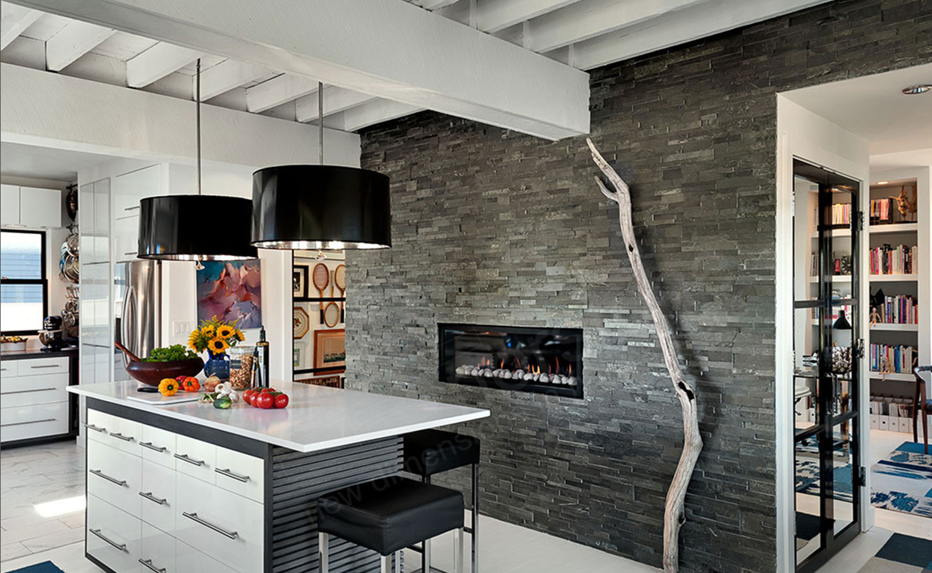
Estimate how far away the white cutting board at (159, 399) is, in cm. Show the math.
Edges: (126, 397), (201, 397)
Actual span: about 36.2 cm
Span in pixels = 201 - 126 = 75 px
Focal length: about 690 px
Depth = focal length * actual span / span in pixels = 690 * 36.2 / 75 = 333.0 cm
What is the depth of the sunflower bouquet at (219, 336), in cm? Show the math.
Edges: (188, 338), (244, 338)
Actual span: about 30.1 cm
Span in pixels = 244 - 188 = 56 px
Depth = focal length * actual span / span in pixels = 690 * 30.1 / 56 = 370.9 cm
